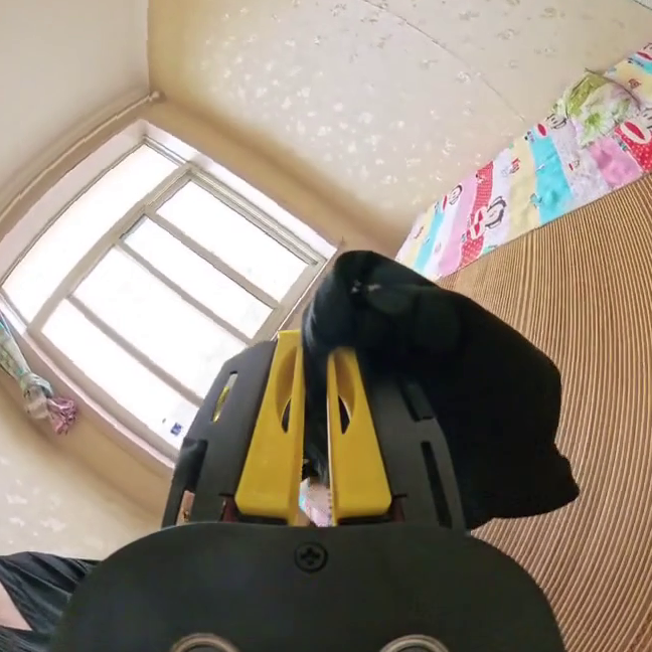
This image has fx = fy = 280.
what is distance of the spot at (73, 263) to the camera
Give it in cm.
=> 144.7cm
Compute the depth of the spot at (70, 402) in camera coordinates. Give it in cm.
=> 113.1cm
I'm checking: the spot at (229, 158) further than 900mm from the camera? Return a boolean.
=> True
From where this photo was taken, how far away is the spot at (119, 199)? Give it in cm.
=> 165.7cm
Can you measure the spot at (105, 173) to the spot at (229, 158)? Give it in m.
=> 1.093m
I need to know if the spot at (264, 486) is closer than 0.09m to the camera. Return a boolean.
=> True
